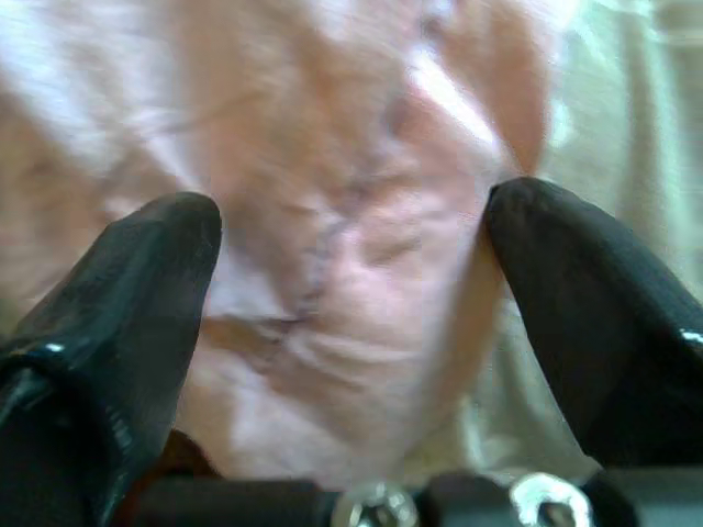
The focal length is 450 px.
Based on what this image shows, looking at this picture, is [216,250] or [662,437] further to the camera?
[216,250]

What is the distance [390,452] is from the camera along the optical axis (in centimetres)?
10.8

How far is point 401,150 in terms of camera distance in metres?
0.090

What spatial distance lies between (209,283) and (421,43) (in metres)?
0.066

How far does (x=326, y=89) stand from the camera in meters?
0.088

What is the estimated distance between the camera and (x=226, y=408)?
4.03 inches

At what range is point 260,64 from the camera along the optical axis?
9.0 cm

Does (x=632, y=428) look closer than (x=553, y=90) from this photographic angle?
Yes

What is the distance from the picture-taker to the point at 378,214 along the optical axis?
0.303 feet

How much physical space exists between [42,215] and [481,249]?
0.329ft

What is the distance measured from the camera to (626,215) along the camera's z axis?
0.096 meters

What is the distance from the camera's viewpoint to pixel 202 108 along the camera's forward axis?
9.5 cm

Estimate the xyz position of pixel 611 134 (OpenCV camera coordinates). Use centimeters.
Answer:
(5.9, -2.9, 9.8)

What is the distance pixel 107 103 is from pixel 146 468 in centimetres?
7.4

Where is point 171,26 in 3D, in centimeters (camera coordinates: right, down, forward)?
(-3.8, -4.9, 9.2)

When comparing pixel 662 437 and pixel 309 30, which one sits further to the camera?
pixel 309 30

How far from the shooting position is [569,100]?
94 mm

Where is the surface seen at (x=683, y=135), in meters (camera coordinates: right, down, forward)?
(0.077, -0.029, 0.100)

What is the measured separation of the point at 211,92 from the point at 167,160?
0.059 feet

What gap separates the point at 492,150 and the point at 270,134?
4.7cm

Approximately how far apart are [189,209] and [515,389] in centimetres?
8.5
